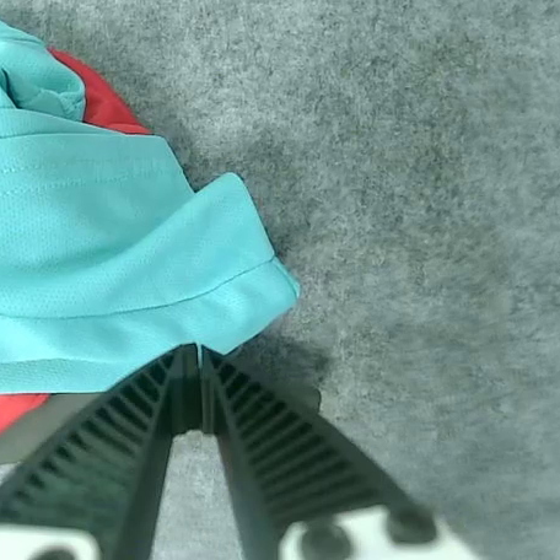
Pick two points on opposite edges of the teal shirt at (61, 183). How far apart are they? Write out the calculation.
Actual size ~ 12.3 cm
Edges: (55, 59), (72, 392)
Size in pixels = sqrt((72 - 55)**2 + (392 - 59)**2) = 333 px
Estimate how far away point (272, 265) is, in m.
0.204
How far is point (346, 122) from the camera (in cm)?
25.4
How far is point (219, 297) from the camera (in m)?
0.207
